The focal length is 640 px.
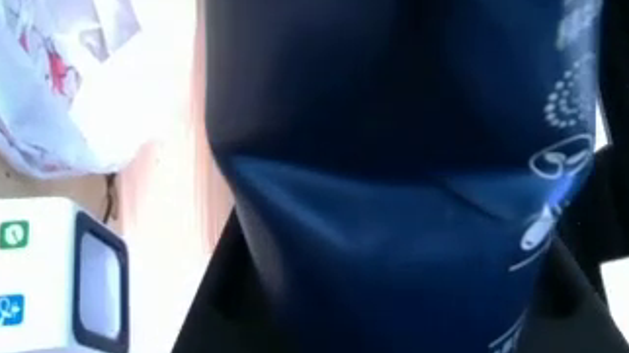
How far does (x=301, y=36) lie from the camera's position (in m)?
0.05

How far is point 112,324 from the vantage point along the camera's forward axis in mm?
438

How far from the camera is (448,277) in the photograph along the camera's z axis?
58 mm

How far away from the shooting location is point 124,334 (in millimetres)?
453

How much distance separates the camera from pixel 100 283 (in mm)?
431

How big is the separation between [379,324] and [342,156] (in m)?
0.02

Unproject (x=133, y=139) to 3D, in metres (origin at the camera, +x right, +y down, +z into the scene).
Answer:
(-0.164, -0.035, 0.592)

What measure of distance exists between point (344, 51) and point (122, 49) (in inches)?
24.33

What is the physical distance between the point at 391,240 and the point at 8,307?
367 mm

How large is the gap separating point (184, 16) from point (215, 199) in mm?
239

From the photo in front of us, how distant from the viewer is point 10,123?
0.42 metres

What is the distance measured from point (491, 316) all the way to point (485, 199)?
0.01 meters

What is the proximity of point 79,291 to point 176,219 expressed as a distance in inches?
15.77

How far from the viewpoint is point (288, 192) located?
56mm

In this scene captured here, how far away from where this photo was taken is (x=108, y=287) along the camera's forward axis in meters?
0.44

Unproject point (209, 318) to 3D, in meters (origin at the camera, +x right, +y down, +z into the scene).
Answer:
(-0.013, 0.017, 0.080)

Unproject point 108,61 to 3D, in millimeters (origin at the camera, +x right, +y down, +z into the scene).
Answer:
(-198, -112, 622)

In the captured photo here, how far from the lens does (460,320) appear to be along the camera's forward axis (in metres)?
0.06
